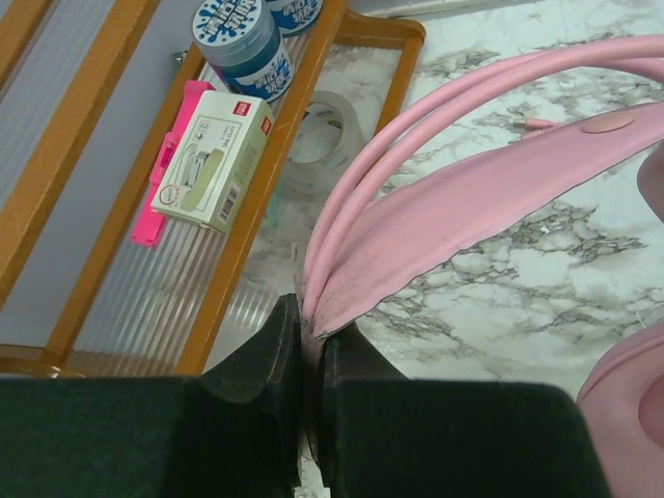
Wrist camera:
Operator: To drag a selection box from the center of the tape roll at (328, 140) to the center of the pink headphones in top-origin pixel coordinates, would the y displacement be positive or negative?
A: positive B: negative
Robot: A
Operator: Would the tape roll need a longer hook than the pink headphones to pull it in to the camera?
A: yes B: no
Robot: A
